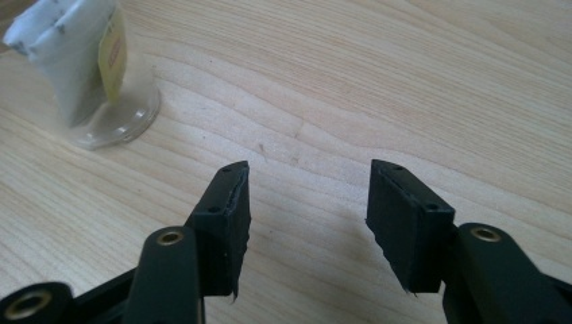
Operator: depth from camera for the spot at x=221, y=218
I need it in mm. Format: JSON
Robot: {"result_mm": 67}
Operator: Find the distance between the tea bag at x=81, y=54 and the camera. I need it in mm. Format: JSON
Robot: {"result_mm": 95}
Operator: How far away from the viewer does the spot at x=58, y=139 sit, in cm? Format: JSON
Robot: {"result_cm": 13.5}
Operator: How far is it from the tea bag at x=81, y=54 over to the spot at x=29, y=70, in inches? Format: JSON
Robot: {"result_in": 3.5}
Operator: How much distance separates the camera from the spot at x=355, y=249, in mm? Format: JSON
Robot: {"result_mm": 114}
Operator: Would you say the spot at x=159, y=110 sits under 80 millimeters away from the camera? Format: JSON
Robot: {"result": false}
